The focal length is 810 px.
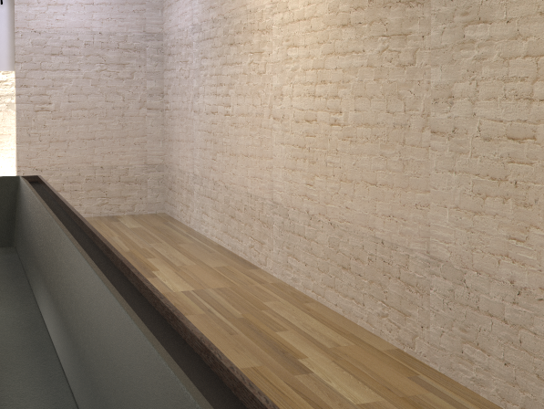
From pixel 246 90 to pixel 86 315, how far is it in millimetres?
4918

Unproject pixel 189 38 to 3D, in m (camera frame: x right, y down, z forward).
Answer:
(-1.00, -1.99, 9.59)

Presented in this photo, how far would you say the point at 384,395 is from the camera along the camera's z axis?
15.1 ft

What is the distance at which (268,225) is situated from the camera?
7459 mm

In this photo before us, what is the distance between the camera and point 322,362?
16.8 feet

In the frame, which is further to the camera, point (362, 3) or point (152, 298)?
point (362, 3)

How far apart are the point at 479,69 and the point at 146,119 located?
7.03 m

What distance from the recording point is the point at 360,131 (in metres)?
5.69

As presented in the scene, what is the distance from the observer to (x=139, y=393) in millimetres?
2289

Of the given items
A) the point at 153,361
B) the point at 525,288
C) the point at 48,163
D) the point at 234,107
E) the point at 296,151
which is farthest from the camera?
the point at 48,163

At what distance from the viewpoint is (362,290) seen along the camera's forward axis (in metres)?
5.83

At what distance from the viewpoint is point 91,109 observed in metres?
10.5

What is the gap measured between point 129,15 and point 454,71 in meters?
6.85

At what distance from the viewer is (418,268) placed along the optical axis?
5109 millimetres

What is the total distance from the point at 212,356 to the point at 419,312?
314cm

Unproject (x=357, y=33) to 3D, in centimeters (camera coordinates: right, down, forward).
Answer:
(61, -120, 563)

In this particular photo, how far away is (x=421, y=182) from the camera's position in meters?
5.01

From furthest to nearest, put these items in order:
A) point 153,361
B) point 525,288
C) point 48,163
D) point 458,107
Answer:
1. point 48,163
2. point 458,107
3. point 525,288
4. point 153,361

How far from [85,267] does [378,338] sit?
287 cm

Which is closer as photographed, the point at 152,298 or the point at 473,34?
the point at 152,298

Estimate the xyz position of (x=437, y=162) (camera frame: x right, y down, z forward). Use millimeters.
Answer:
(981, -254, 4825)

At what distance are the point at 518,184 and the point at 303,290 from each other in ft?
9.57

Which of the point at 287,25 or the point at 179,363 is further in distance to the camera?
the point at 287,25
